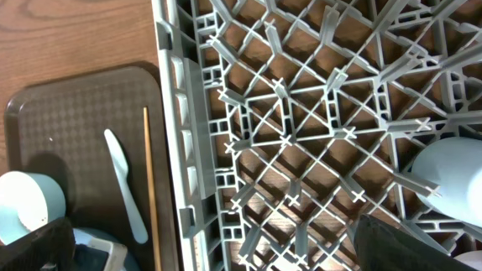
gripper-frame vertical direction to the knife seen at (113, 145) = Down.
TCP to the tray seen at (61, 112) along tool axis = 33.7 centimeters.
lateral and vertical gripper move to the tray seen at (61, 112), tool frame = Left: 24.9 centimeters; down: 6.8 centimeters.
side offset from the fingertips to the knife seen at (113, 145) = Left: 15.2 centimeters.
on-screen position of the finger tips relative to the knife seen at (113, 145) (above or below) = Below.
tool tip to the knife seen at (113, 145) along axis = 28.6 centimeters.
